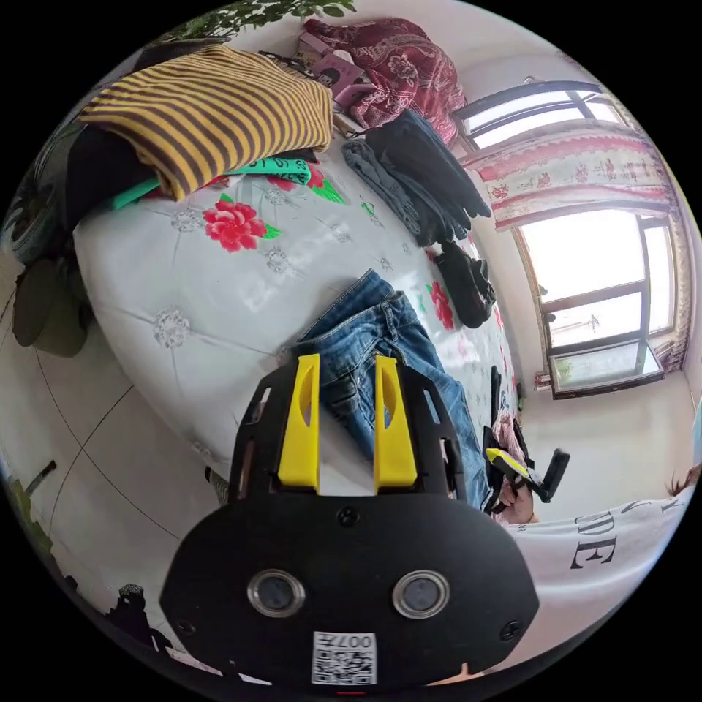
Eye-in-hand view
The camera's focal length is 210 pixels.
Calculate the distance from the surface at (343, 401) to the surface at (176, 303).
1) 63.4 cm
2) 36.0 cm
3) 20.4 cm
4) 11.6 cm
3)
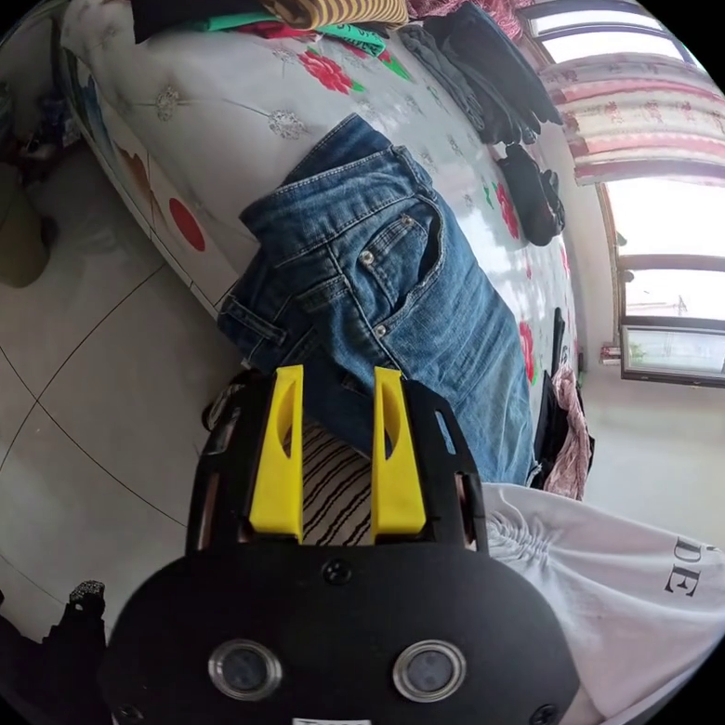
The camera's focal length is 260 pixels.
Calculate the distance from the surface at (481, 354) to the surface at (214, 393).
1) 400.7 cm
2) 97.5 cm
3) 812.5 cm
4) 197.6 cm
2)
